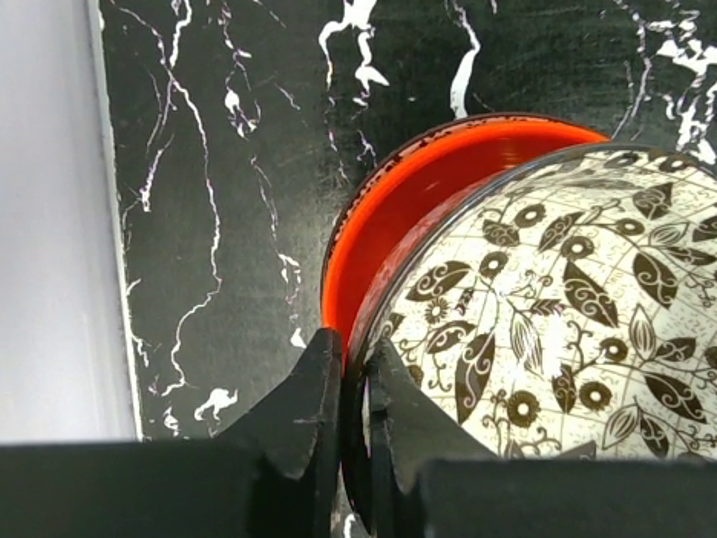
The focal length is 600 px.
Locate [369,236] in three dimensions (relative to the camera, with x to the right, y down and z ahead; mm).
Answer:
(3, -10, 177)

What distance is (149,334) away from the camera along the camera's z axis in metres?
0.269

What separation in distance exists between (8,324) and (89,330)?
0.042m

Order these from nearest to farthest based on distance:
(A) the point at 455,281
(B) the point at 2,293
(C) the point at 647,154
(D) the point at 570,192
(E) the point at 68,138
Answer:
1. (C) the point at 647,154
2. (D) the point at 570,192
3. (A) the point at 455,281
4. (B) the point at 2,293
5. (E) the point at 68,138

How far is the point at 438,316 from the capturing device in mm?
177

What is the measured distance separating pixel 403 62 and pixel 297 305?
110 millimetres

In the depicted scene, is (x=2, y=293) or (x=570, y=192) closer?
(x=570, y=192)

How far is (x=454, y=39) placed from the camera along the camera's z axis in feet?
0.763

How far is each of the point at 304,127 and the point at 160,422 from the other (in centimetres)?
15.0

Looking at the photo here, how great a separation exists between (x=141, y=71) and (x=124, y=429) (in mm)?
161

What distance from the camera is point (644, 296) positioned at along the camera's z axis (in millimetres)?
163

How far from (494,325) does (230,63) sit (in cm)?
15.1

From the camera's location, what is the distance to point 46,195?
0.817 ft

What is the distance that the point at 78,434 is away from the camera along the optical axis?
0.876 feet

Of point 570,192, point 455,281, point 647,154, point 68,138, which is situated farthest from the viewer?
point 68,138

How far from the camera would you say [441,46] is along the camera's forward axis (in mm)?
234

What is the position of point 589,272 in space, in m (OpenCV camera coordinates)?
(0.065, 0.001, 0.167)

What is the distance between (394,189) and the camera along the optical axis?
172mm

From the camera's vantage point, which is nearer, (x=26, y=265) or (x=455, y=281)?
(x=455, y=281)

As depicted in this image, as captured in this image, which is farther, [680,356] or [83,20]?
[83,20]

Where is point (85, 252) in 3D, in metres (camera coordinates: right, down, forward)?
(-0.120, -0.007, 0.262)

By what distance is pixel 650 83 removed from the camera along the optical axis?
22.9cm

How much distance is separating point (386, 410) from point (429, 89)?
0.174 m
